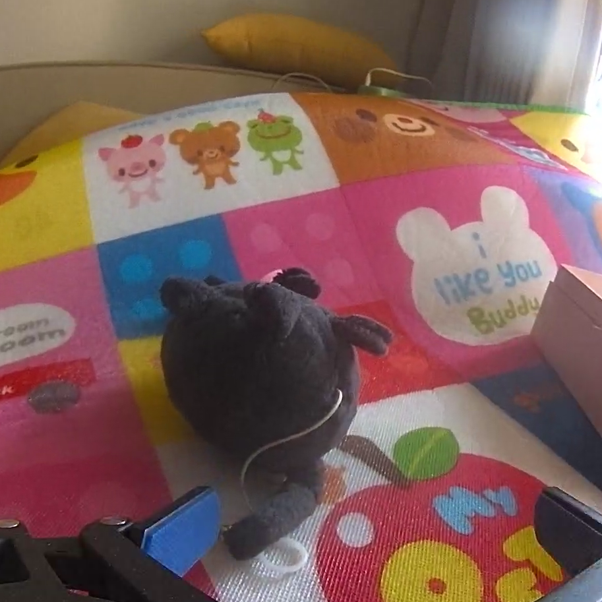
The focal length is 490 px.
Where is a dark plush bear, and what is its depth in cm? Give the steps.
Pixel: (258, 362)
Endpoints: (271, 281), (291, 530)
Apparent size = √((291 - 271)² + (530 - 281)²) = 250 px
True size ≈ 8.5 cm
Distance = focal length · true size / apparent size = 490 · 8.5 / 250 = 16.7 cm
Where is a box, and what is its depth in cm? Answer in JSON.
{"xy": [595, 330], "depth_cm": 30.2}
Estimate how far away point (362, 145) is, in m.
0.39
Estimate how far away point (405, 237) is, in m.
0.38
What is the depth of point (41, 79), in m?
0.71
